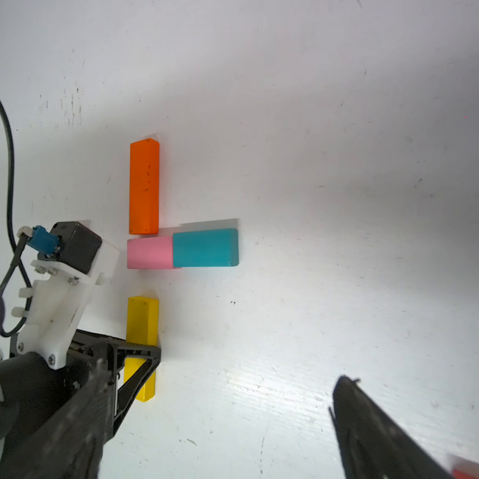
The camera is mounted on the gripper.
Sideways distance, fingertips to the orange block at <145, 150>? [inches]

2.8 inches to the left

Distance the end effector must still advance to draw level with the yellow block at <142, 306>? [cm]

14.1 centimeters

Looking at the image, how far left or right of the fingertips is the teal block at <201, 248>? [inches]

0.6 inches to the left

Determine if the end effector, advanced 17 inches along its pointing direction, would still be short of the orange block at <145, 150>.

no

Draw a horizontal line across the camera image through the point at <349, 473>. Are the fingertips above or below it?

above

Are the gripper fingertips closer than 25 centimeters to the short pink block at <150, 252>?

yes

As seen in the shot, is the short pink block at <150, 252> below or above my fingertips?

above

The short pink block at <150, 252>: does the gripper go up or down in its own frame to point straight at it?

down

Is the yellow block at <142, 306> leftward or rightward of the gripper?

left

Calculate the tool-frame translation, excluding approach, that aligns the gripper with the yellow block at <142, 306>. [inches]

2.9 inches to the left, 3.2 inches down

